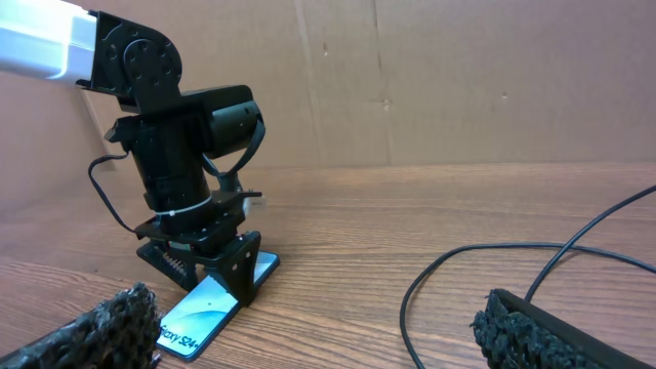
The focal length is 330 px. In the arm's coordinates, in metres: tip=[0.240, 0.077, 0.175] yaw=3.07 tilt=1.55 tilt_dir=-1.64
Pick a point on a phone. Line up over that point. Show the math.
Phone: at (201, 314)
Going straight down, the gripper lands: below the picture
Offset right in the picture ~ -0.168 m
Offset up in the picture ~ 0.190 m
Picture right, in the arm's axes = (cos(yaw), sin(yaw)) = (cos(3.07), sin(3.07)) = (-0.997, 0.072)
Picture up, in the arm's axes = (-sin(yaw), cos(yaw)) = (-0.072, -0.997)
Move = offset right * picture right + offset up * picture up = -0.168 * (-0.997, 0.072) + 0.190 * (-0.072, -0.997) = (0.154, -0.202) m
Target = tip + move = (0.240, 0.077) + (0.154, -0.202) = (0.394, -0.125) m
Distance to move = sqrt(0.154**2 + (-0.202)**2) = 0.254 m
Lined up already (within 0.02 m)? 0.254 >= 0.02, so no
